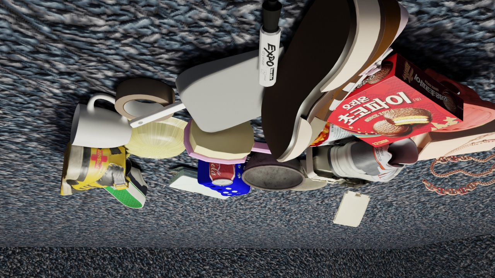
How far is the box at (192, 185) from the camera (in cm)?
97.0
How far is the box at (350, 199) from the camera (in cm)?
76.8
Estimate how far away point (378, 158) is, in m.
0.655
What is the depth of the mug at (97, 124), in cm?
61.3
